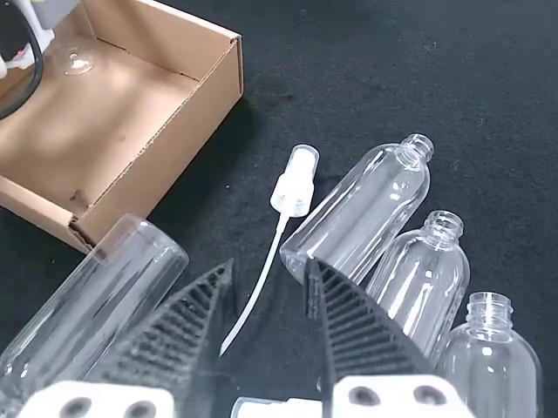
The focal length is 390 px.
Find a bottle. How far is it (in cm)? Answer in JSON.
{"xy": [350, 230], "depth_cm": 19.6}
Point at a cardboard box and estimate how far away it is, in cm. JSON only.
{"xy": [101, 141], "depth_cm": 25.3}
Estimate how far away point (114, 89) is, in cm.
27.3
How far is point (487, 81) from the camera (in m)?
0.278
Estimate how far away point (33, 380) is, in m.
0.161
